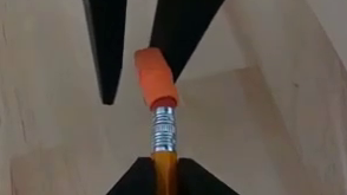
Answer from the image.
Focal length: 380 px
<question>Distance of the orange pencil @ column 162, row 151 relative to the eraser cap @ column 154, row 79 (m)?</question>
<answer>0.025</answer>
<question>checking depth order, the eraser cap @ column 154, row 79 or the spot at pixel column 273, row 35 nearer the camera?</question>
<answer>eraser cap @ column 154, row 79</answer>
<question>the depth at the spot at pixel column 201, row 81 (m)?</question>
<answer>0.209</answer>
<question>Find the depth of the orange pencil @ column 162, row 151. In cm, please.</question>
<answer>10.4</answer>
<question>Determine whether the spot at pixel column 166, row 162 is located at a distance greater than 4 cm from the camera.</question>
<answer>Yes.</answer>
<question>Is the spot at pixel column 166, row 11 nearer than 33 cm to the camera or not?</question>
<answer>Yes.</answer>
